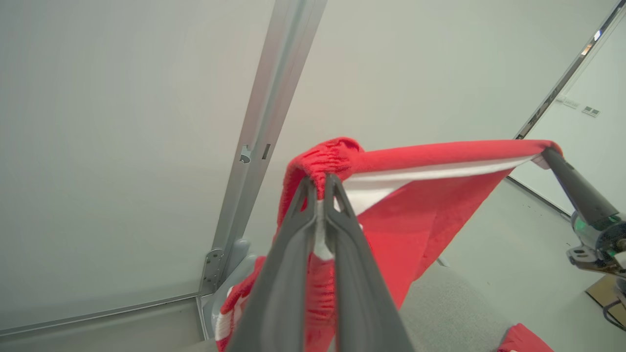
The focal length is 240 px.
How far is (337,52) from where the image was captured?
0.38 m

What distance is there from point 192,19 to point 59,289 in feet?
1.80

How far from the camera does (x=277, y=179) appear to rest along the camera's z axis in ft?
1.62

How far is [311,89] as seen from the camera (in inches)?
15.67

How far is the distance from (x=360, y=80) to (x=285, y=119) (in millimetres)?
151

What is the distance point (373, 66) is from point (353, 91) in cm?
5.3

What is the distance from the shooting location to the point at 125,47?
26.1cm

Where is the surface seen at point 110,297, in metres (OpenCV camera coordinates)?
(-0.432, 0.277, 0.475)

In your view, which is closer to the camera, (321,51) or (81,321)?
(321,51)

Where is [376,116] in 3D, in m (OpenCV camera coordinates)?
(0.132, -0.107, 0.502)

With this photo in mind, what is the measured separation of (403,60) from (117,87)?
0.45 m

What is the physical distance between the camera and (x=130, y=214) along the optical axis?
39.3 cm

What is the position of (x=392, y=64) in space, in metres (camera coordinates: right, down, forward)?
(0.146, -0.190, 0.438)

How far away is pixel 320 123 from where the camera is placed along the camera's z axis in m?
0.45

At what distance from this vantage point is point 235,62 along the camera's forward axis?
0.32m

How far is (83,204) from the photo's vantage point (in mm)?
351

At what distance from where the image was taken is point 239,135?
15.45 inches

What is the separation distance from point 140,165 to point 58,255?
9.23 inches

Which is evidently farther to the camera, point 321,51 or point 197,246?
point 197,246

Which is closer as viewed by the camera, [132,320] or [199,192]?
[199,192]

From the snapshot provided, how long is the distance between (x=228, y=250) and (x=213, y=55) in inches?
16.91
